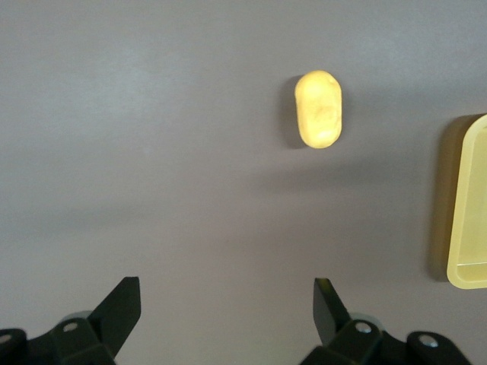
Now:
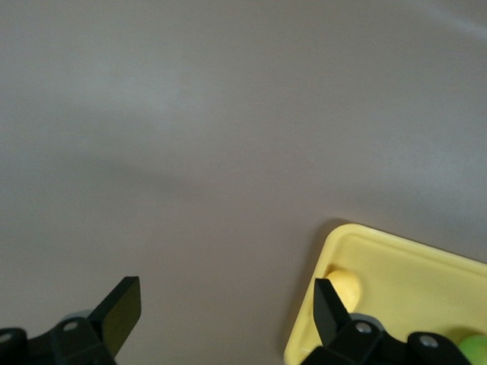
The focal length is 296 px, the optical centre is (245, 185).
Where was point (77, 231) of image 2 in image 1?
[176, 260]
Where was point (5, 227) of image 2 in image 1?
[94, 290]
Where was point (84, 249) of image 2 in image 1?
[192, 275]
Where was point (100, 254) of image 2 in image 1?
[211, 272]
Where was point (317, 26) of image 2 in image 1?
out of view
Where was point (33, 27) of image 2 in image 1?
[24, 51]
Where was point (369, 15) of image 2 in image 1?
out of view
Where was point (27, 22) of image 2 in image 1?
[13, 48]
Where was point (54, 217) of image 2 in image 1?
[144, 256]
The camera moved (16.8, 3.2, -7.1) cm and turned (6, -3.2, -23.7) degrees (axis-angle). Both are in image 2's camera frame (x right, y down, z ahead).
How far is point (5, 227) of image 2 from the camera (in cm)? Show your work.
Match in image 1: (94, 290)
Lens distortion: small
With the camera's turn undone = (94, 290) rotated by (-6, 3.2, 23.7) degrees = (74, 254)
Disparity in x = 74 - 5 = 69 px
Pixels from centre = 74 - 245 = -171 px
Depth = (focal length · move right - pixels from centre · move ahead) / disparity = (296 · 16.8 - (-171) · (-7.1)) / 69 = (4972.8 - 1214.1) / 69 = 3758.7 / 69 = 54.5 cm
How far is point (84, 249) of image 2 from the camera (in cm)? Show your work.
Match in image 1: (192, 275)
Lens distortion: small
With the camera's turn undone = (192, 275) rotated by (-6, 3.2, 23.7) degrees = (168, 281)
Disparity in x = 168 - 84 = 84 px
Pixels from centre = 168 - 245 = -77 px
Depth = (focal length · move right - pixels from centre · move ahead) / disparity = (296 · 16.8 - (-77) · (-7.1)) / 84 = (4972.8 - 546.7) / 84 = 4426.1 / 84 = 52.7 cm
